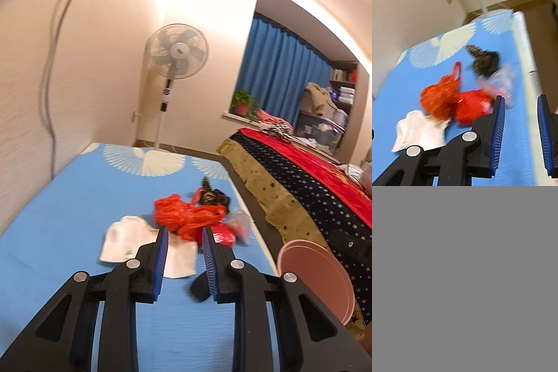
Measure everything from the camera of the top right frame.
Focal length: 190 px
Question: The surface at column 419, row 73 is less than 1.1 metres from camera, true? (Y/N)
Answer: Y

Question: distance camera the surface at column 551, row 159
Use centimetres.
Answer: About 6.8 centimetres from the camera.

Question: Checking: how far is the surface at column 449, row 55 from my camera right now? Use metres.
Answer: The surface at column 449, row 55 sits about 0.530 metres away.

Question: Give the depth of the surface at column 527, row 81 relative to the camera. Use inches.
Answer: I'd estimate 12.2 inches.

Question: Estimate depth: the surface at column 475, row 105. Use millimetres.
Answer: About 304 millimetres from the camera.

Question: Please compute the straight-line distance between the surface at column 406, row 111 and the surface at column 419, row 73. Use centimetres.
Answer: I get 14.9 centimetres.

